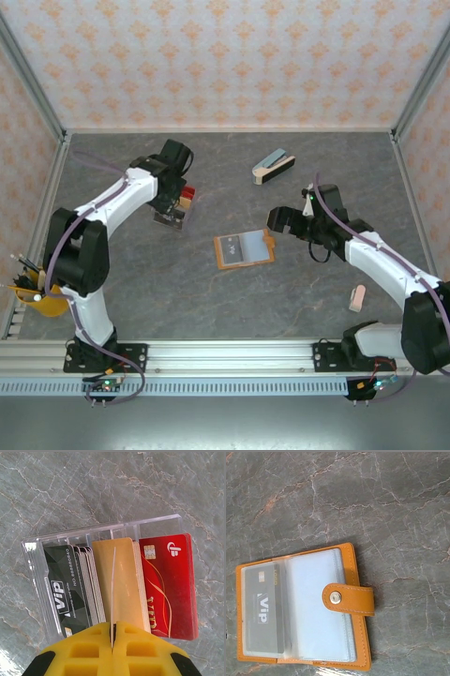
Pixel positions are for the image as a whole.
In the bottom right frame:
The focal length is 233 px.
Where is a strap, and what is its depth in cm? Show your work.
Position in the image: (351, 599)
Edge pixels: (321, 596), (374, 602)
Size in pixels = √((374 − 321)² + (602 − 596)²) = 53 px
Physical size ≈ 4.2 cm
Distance from the camera = focal length × physical size ÷ size in pixels = 233 × 4.2 ÷ 53 = 18.5 cm
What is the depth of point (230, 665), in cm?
26.9
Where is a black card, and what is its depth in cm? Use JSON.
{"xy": [266, 605], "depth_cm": 23.9}
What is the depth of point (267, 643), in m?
0.231
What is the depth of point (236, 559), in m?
0.283
